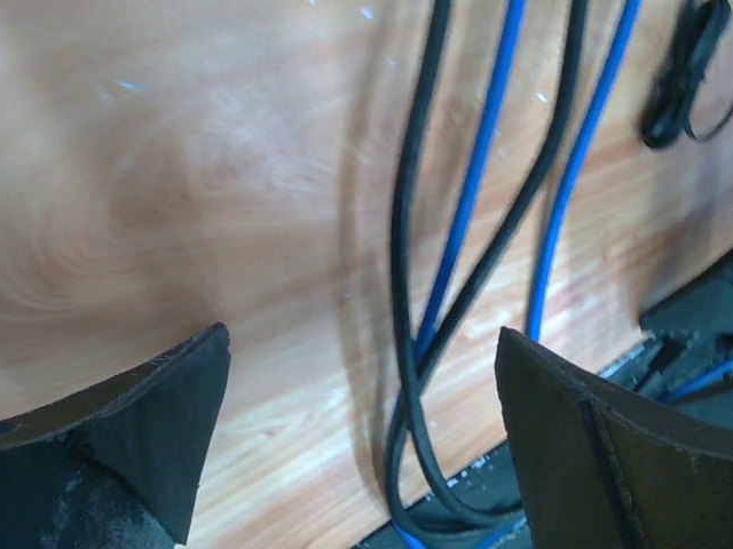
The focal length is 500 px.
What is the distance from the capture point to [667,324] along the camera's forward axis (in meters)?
0.278

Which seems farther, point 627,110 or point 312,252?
point 627,110

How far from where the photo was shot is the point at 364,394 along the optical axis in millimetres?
191

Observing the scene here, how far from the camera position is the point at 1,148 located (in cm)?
11.0

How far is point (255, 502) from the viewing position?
0.593ft

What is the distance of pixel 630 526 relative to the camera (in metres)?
0.075

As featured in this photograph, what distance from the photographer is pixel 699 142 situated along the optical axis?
0.844 ft

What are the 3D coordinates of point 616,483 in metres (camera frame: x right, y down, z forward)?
(0.040, 0.034, 0.079)

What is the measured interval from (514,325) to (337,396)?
0.301ft

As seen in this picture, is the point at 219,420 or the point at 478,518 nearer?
the point at 219,420

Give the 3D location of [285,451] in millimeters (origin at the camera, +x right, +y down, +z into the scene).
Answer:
(-30, 65, 180)

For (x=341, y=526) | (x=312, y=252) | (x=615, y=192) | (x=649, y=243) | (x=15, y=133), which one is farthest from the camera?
(x=649, y=243)

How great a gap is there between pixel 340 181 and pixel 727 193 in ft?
0.855

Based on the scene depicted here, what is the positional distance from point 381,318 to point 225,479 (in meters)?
0.079

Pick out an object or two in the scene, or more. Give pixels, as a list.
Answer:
- cables (460, 227)

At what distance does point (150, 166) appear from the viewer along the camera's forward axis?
127 mm

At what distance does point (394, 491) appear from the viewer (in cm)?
21.1

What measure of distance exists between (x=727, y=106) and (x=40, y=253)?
31.8 cm
